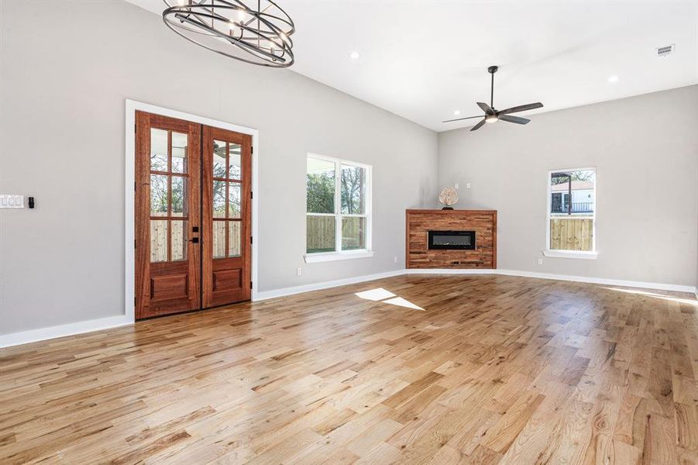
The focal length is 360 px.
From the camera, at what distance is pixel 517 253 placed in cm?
774

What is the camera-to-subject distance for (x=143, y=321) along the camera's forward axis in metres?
3.88

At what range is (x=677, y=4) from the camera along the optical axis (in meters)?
3.71

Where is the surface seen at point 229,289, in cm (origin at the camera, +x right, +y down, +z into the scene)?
(-156, 75, 468)

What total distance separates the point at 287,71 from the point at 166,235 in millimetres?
2987

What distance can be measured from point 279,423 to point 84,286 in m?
2.79

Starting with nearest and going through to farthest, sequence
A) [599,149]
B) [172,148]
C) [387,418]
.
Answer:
[387,418] < [172,148] < [599,149]

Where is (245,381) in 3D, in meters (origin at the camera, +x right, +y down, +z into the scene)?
(-0.71, 1.01, 2.43)

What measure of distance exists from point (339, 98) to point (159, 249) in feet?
12.8

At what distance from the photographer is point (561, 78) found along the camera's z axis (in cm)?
563

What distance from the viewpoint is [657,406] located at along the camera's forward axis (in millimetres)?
2125

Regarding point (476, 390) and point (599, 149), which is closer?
point (476, 390)

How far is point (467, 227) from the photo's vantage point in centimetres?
803

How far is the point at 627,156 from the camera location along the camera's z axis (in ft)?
21.2

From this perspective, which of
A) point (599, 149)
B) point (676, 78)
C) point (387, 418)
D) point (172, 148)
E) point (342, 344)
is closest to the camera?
point (387, 418)

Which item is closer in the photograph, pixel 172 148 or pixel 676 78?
pixel 172 148

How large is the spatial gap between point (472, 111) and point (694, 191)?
12.8 feet

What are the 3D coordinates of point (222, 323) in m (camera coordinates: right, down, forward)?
(-1.36, 0.98, 3.84)

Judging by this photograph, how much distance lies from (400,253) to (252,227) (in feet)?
12.5

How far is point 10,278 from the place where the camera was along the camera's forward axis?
312 cm

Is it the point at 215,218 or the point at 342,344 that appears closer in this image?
the point at 342,344

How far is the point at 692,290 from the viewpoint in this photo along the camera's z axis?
5.88 m

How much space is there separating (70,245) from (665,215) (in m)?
8.55
